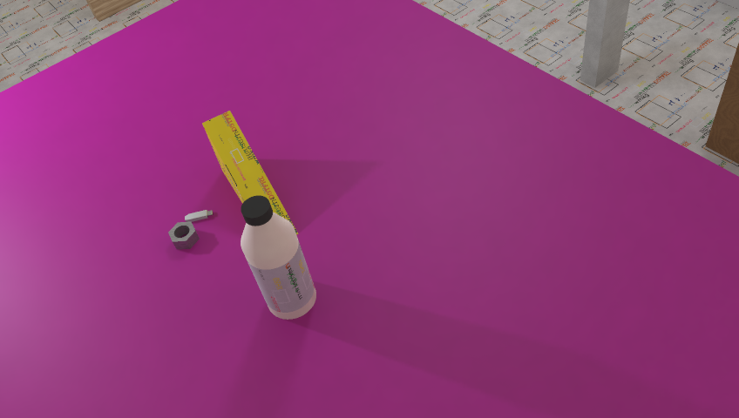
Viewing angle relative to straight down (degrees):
41
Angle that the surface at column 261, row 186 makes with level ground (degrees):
29
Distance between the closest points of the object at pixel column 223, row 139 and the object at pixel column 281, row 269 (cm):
5.5
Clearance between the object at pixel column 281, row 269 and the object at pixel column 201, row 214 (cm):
15.5
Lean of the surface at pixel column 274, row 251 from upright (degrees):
26
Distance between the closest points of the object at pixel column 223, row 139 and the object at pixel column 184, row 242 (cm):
7.1
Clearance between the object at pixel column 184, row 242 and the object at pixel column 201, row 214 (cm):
1.3
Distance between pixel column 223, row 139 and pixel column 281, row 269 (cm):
25.6
